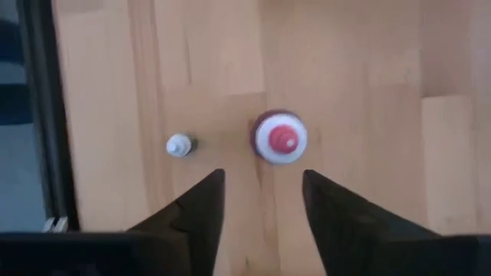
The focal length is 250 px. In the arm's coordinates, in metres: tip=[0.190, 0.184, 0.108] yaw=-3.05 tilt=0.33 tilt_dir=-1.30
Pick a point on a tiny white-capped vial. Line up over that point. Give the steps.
Tiny white-capped vial: pixel (178, 145)
Going straight down, the gripper lands at: (265, 154)
Gap right in the image ≈ -0.067 m
Gap up in the image ≈ 0.011 m
Image right, in the arm's axes = (cos(yaw), sin(yaw)) = (cos(-3.05), sin(-3.05)) = (-0.996, -0.091)
Image up, in the arm's axes = (-sin(yaw), cos(yaw)) = (0.091, -0.996)
Move = gap right × image right + gap up × image up = -0.067 × (-0.996, -0.091) + 0.011 × (0.091, -0.996) = (0.068, -0.005) m
Goal = tip + move = (0.190, 0.184) + (0.068, -0.005) = (0.258, 0.179) m
Distance to move = √(0.068² + (-0.005)²) = 0.068 m
Lined up before moving (within 0.02 m)? 0.068 ≥ 0.02, so no
